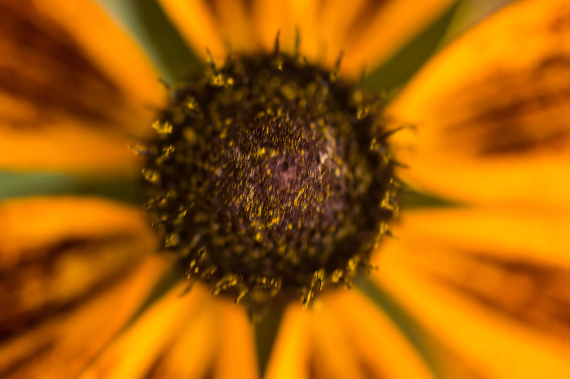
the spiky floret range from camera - 6 cm
